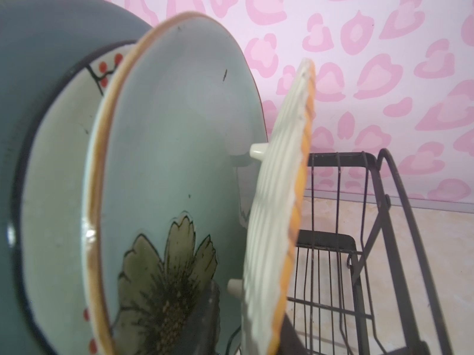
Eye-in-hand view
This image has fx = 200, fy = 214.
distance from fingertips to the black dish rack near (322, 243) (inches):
11.8
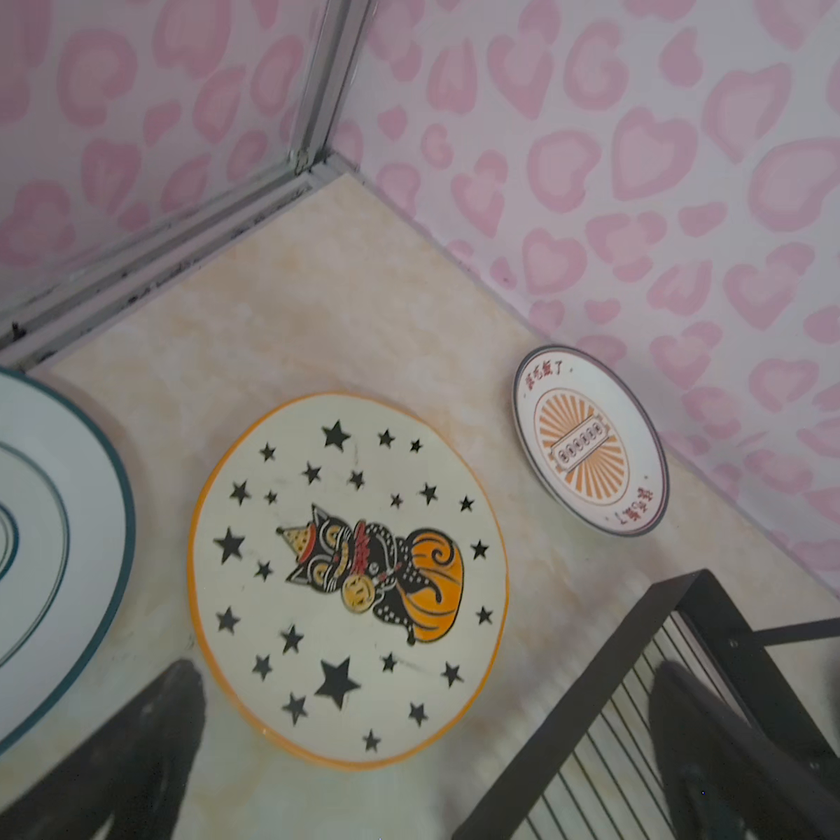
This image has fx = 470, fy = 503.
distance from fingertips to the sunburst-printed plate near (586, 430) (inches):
17.5
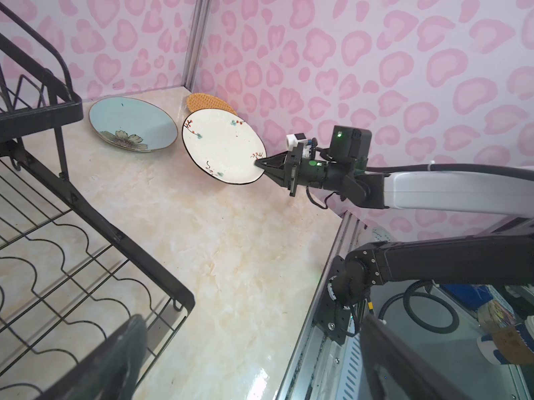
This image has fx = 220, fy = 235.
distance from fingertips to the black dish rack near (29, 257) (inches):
15.5
